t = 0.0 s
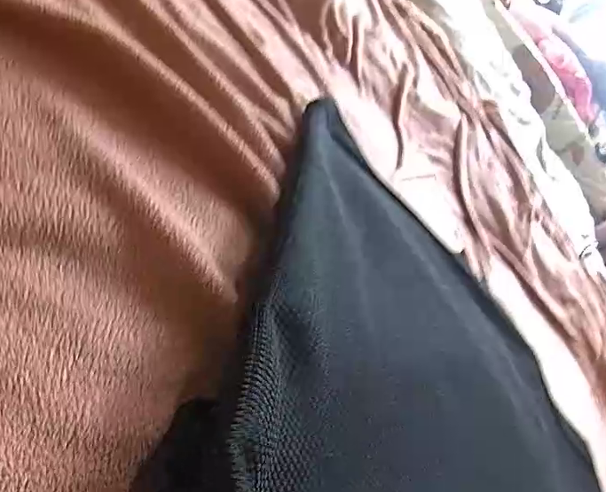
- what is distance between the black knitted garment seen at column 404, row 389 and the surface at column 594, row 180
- ~169.5 centimeters
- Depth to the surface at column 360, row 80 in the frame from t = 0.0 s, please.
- ~49.2 centimeters
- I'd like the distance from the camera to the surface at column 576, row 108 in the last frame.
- ~159.6 centimeters
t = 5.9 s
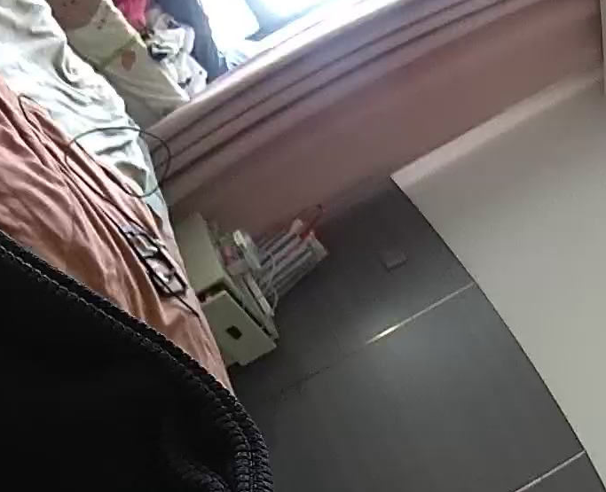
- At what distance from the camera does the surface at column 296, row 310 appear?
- ~202.9 centimeters
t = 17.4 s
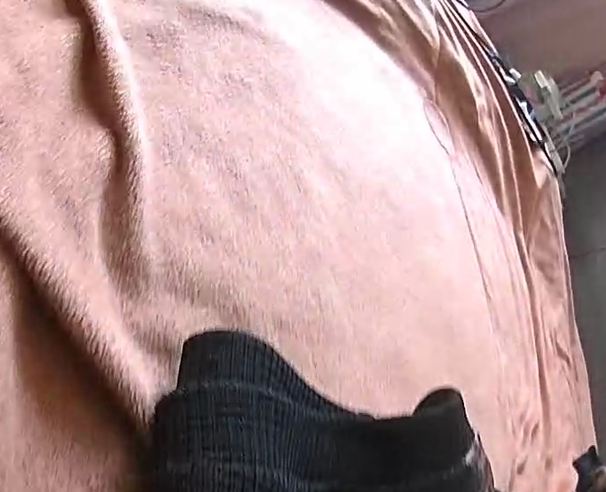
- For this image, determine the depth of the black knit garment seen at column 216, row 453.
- ~10.8 centimeters
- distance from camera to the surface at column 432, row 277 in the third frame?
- ~29.6 centimeters
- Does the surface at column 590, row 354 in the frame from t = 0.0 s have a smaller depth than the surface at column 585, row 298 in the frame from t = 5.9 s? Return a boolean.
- True
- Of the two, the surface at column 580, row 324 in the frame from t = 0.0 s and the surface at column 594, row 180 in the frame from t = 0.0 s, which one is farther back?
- The surface at column 594, row 180 in the frame from t = 0.0 s
